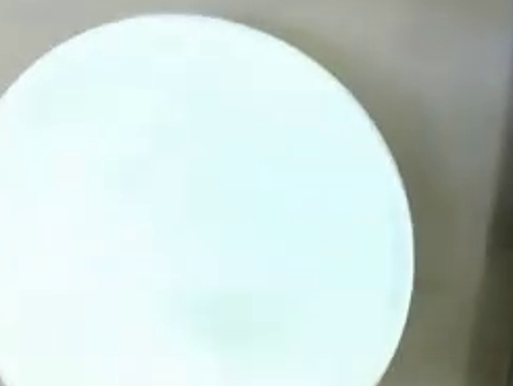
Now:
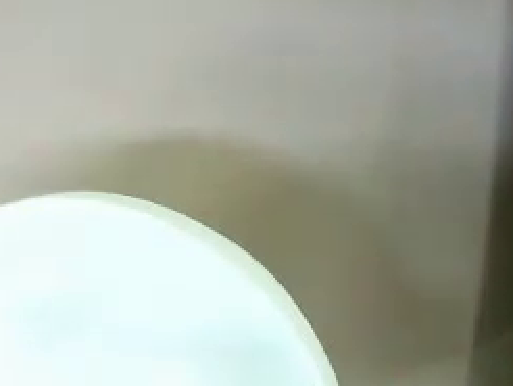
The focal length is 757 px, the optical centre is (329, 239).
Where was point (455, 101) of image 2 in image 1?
[472, 16]
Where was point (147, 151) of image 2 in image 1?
hidden
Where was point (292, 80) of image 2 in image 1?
out of view
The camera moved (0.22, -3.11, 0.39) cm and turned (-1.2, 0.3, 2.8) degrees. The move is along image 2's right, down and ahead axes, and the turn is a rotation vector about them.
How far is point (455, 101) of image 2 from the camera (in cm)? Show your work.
Match in image 1: (472, 16)
Lens distortion: too large to triangulate
Estimated depth ≈ 19.5 cm
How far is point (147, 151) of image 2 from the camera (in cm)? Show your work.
Match in image 1: hidden, so can't triangulate
Estimated depth ≈ 20.3 cm
